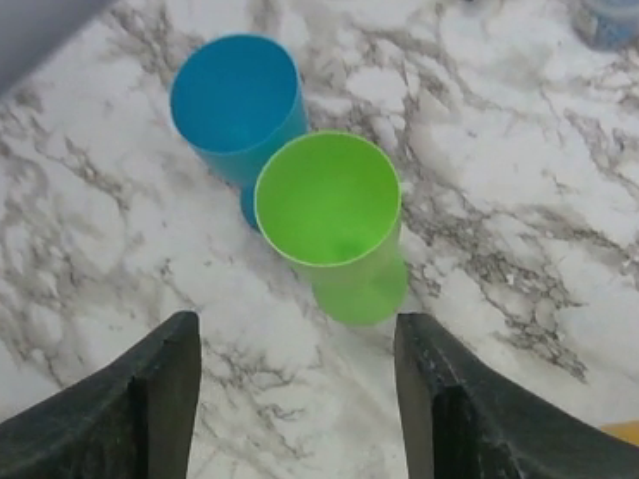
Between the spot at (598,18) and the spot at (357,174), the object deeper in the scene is the spot at (598,18).
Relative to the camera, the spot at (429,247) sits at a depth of 53.5 centimeters.
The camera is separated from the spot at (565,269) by 51.2 centimeters.
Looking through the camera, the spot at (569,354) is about 49.2 centimeters away.
